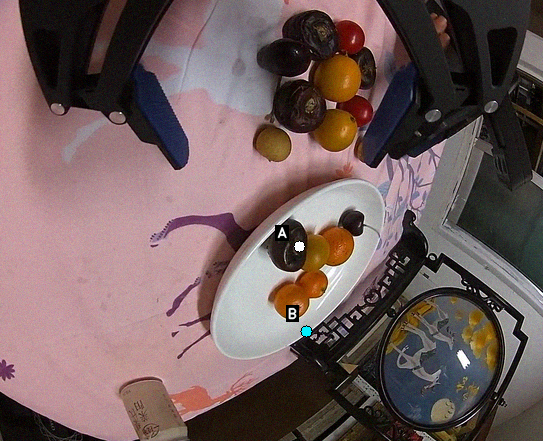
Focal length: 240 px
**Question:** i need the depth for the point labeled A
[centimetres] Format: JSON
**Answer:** {"estimate_cm": 20.4}

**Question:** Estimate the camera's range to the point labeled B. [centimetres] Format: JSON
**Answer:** {"estimate_cm": 33.6}

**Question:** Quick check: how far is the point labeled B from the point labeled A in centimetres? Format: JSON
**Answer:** {"estimate_cm": 20.1}

